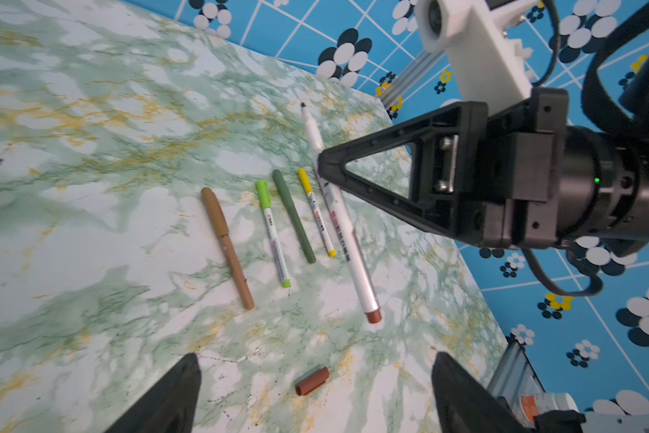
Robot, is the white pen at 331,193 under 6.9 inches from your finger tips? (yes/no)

Yes

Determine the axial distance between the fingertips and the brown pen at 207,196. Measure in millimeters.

Around 227 millimeters

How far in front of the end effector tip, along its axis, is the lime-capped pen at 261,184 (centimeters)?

Around 28.8 centimeters

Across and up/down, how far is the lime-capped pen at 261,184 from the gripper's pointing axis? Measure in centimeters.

6.9 centimeters to the left and 5.0 centimeters down

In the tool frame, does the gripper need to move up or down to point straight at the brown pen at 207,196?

Down

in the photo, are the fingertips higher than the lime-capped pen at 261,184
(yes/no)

No

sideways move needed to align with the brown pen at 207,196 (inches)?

4.7 inches to the left

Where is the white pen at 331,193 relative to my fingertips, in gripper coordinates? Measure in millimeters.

12 millimeters to the right, 23 millimeters up and 88 millimeters forward

